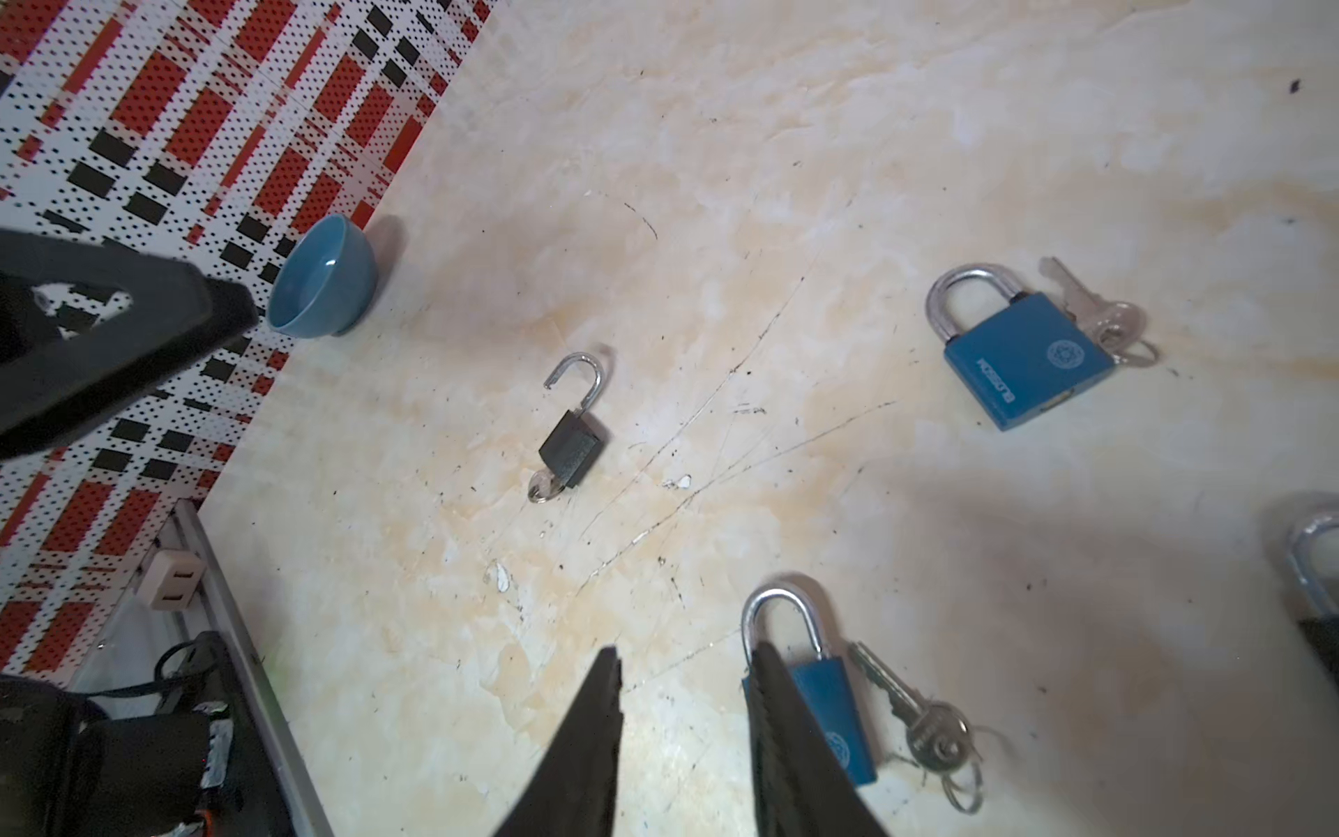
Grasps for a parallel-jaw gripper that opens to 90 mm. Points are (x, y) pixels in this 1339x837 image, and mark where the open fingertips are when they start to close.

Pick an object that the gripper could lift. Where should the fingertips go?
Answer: [[939, 409], [1124, 311]]

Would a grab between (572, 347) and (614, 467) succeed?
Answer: Yes

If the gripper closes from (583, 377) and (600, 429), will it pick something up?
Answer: No

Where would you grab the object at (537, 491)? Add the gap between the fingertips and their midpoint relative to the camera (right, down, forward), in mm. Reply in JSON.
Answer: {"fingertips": [[563, 514], [603, 351]], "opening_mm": 89, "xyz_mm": [-52, 10, 262]}

